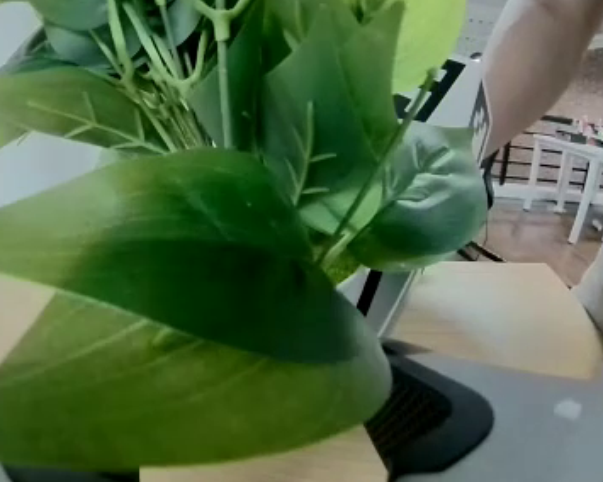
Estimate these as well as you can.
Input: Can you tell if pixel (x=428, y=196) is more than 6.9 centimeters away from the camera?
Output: yes
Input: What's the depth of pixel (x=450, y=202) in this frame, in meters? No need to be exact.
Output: 0.09 meters
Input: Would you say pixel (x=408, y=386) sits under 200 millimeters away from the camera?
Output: yes
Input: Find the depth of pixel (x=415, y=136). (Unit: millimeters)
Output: 102 millimeters
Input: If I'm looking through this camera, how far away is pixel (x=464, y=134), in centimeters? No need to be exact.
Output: 11 centimeters
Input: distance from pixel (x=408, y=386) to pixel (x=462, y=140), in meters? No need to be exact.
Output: 0.10 meters
